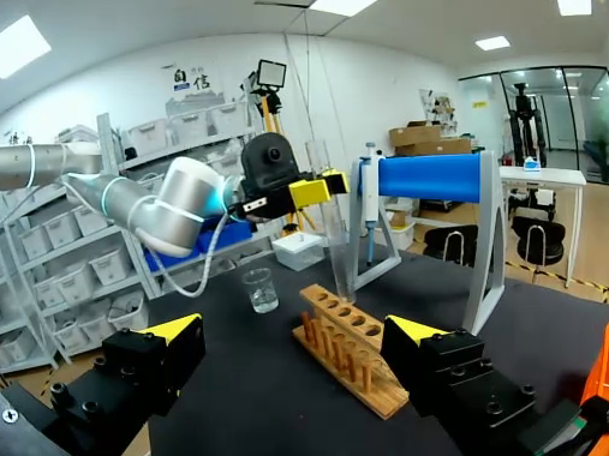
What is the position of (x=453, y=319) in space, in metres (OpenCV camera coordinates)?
(0.257, 0.156, 0.360)

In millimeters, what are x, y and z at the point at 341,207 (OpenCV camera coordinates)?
(453, -256, 3058)

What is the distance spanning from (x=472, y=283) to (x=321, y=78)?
10.039ft

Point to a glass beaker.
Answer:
(260, 289)

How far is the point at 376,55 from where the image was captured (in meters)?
3.089

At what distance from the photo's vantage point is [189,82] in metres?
2.004

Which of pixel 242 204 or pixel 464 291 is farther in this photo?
pixel 464 291

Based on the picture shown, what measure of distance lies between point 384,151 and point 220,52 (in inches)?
97.17

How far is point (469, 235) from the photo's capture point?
112.5 cm

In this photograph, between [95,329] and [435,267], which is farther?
[95,329]

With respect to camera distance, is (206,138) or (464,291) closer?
(464,291)

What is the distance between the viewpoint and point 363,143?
10.202ft

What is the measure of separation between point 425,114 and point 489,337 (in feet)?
14.599

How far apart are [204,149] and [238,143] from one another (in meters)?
0.567

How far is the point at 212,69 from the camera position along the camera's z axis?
6.842 ft

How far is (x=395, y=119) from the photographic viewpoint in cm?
336.9

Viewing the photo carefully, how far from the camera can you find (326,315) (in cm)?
35.8

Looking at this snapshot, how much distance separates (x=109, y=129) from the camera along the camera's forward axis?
133.0cm
